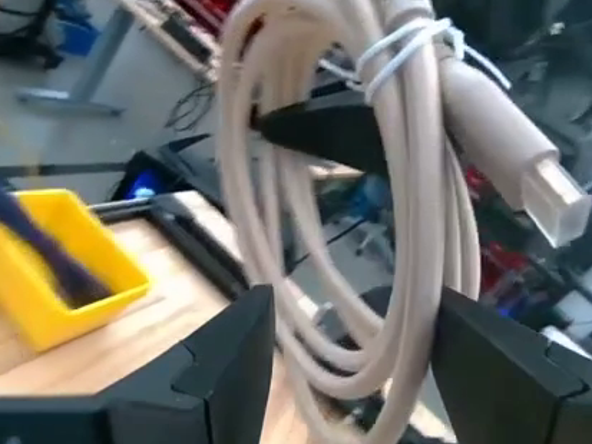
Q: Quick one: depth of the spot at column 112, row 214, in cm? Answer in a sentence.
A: In camera coordinates, the spot at column 112, row 214 has a depth of 64.6 cm.
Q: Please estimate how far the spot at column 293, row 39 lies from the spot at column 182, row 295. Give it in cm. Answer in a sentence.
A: Measured point to point, the spot at column 293, row 39 and the spot at column 182, row 295 are 51.2 cm apart.
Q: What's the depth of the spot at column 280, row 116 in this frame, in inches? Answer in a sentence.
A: From the viewpoint of this photo, the spot at column 280, row 116 is 7.5 in away.
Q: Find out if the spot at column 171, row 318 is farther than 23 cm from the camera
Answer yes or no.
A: yes
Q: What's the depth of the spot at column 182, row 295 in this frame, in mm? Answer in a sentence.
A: The spot at column 182, row 295 is at a depth of 624 mm.
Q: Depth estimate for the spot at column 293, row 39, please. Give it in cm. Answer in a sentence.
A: The estimated depth of the spot at column 293, row 39 from the camera is 16.2 cm.
